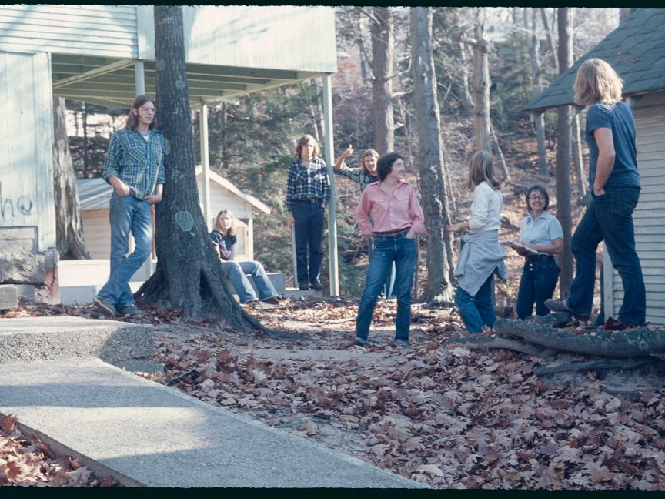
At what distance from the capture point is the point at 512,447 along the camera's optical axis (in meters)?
5.45

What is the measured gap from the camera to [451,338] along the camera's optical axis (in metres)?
7.55

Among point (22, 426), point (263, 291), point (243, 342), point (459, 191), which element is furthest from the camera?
point (459, 191)

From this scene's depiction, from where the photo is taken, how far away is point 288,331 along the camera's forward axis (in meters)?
9.99

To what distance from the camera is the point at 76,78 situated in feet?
49.9

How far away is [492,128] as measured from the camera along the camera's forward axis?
3747 cm

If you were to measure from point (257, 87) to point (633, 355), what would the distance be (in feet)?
40.6

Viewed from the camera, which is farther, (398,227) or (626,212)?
(398,227)

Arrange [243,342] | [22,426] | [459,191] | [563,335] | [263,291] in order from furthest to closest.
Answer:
[459,191] → [263,291] → [243,342] → [563,335] → [22,426]

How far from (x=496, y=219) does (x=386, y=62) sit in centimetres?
1575

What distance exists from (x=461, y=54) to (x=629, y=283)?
100 ft

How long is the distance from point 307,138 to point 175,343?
20.2 feet

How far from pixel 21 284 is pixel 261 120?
1779 centimetres

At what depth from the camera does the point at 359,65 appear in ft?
148

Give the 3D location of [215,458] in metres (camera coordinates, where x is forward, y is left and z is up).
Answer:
(4.32, 0.61, -1.10)

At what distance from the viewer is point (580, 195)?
117 feet

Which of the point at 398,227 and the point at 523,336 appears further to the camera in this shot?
the point at 398,227

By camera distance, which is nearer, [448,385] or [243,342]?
[448,385]

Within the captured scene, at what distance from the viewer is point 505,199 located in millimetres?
34379

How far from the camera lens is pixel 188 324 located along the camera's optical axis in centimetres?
897

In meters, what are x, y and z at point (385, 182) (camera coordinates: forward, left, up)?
(8.88, -0.57, 0.72)

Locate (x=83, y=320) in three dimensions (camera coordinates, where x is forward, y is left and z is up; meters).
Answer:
(6.90, 2.08, -0.60)

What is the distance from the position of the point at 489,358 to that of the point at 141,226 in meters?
4.16
